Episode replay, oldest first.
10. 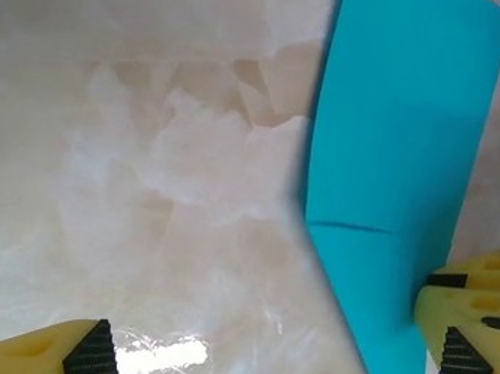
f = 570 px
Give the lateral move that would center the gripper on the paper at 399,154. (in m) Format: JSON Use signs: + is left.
{"left_m": -0.046}
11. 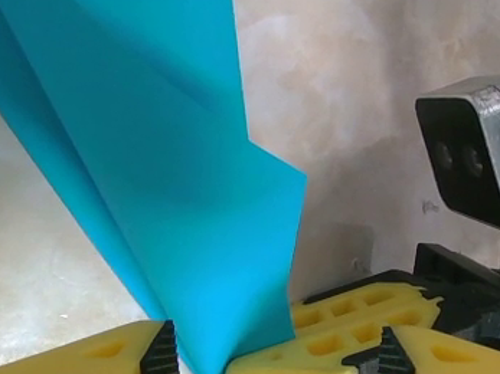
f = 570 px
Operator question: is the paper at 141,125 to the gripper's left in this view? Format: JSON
{"result": true}
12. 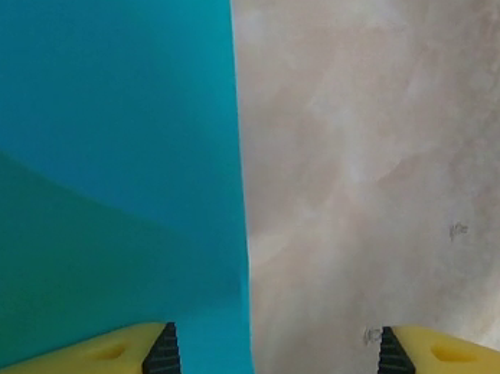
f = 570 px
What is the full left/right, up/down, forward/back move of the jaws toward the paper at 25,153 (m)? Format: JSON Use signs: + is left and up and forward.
{"left_m": 0.033, "up_m": 0.039, "forward_m": -0.005}
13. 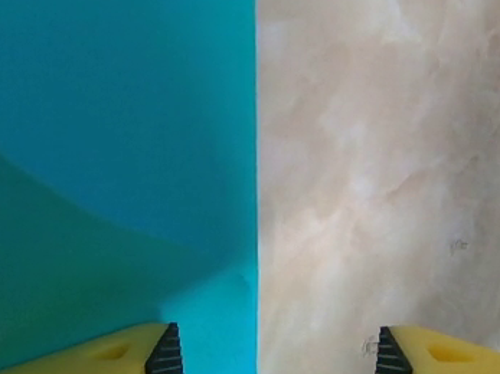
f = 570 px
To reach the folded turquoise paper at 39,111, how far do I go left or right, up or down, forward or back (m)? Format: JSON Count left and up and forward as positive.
{"left_m": 0.031, "up_m": 0.044, "forward_m": -0.003}
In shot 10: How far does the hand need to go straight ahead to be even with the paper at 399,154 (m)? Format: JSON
{"result_m": 0.122}
